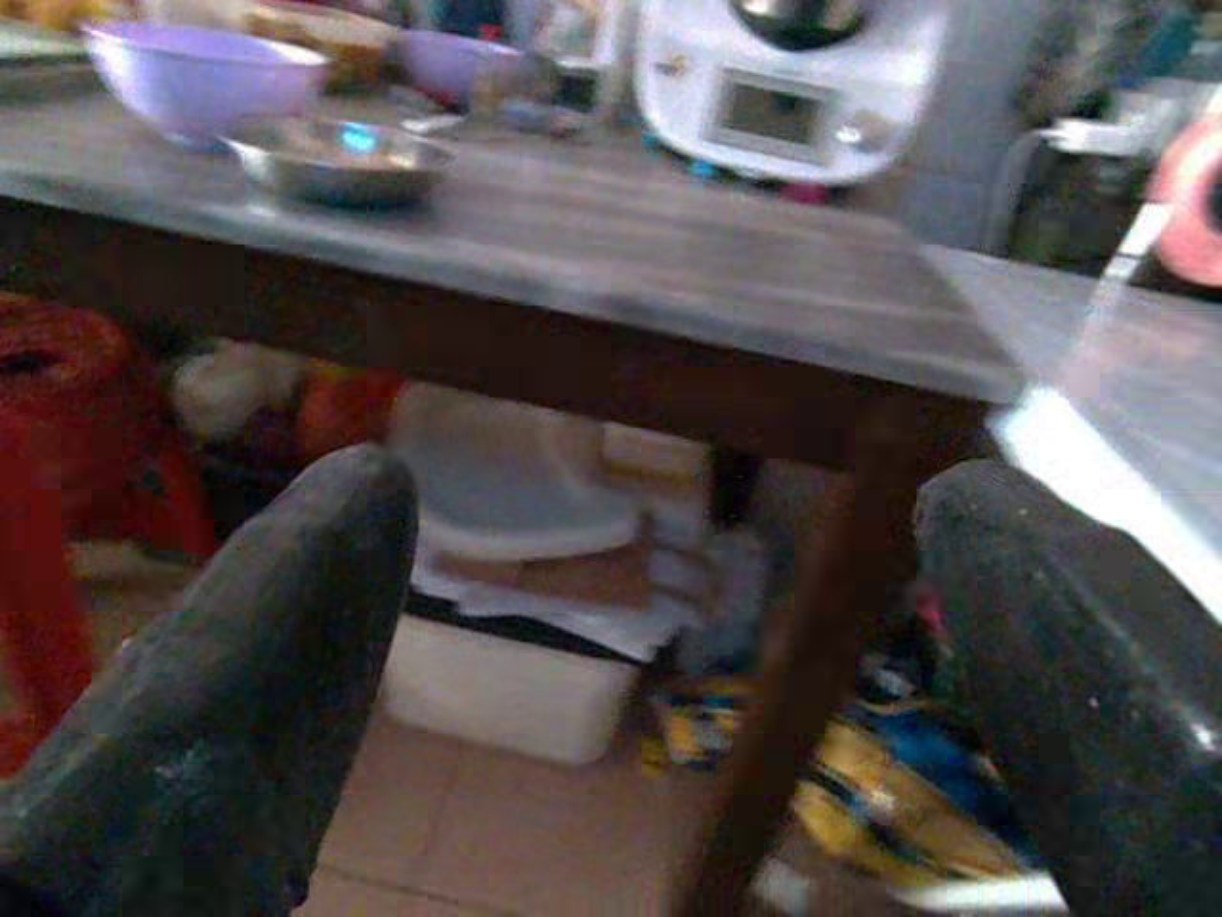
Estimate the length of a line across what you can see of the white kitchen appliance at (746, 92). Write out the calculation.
Physical span ≈ 28.3 cm
Edges: (638, 92), (932, 92)
Span in the image = 932 - 638 = 294 px
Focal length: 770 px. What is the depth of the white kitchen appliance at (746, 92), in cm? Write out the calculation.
Depth = focal length * physical span / span in the image = 770 * 28.3 / 294 = 74.1 cm
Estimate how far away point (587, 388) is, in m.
0.47
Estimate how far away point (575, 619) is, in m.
0.84
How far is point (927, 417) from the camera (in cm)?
44.3
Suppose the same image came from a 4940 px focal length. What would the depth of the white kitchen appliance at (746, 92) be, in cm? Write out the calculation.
Depth = focal length * physical span / span in the image = 4940 * 28.3 / 294 = 475.5 cm
